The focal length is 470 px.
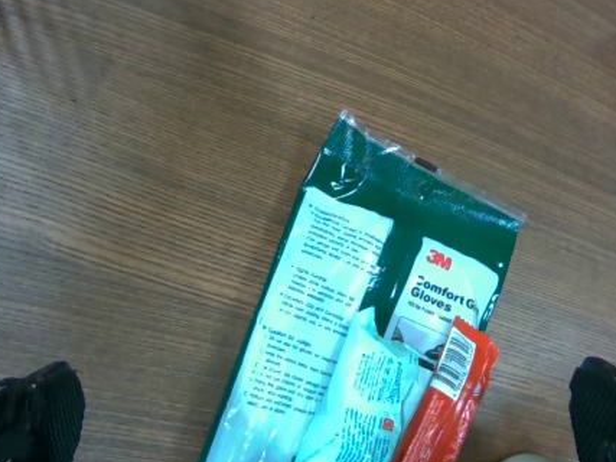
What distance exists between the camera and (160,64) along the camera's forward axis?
0.25m

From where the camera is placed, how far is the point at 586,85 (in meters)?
0.34

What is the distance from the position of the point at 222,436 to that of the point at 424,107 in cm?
22.0

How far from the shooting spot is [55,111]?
232 mm

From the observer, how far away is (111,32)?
0.24 m

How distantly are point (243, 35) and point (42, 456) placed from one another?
0.23 metres

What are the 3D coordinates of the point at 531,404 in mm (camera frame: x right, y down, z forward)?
(142, 110, 291)

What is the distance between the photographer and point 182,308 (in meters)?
0.24

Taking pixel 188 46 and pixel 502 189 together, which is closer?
pixel 188 46

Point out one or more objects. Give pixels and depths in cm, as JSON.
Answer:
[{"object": "glove packet", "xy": [442, 282], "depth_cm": 26.3}]

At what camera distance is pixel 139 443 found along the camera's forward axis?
226 millimetres

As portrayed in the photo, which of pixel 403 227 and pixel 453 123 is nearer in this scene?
pixel 403 227

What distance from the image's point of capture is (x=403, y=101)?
289mm

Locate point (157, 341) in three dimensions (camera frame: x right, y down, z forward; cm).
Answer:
(-7.3, 5.4, 23.4)

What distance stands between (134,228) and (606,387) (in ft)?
0.69

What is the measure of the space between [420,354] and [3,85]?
0.25 meters

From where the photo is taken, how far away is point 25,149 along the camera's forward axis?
0.23 m

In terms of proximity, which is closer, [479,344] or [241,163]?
[479,344]
